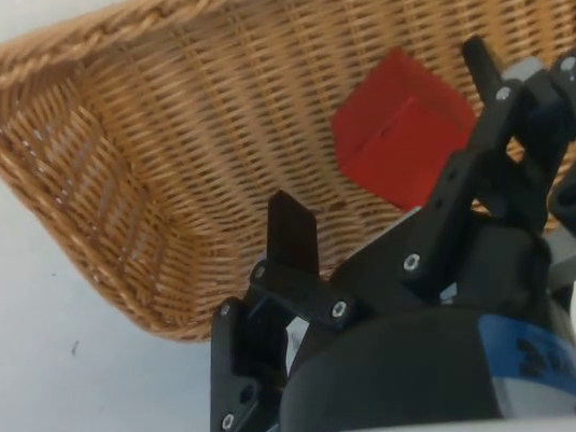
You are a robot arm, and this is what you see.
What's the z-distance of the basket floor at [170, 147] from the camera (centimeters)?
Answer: 35.2 cm
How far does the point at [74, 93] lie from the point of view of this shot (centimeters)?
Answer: 32.6 cm
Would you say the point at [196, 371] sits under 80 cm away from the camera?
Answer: yes
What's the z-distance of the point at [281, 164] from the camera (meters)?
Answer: 0.360 m
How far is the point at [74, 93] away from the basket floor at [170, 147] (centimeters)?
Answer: 5.4 cm
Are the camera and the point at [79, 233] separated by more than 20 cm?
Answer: yes
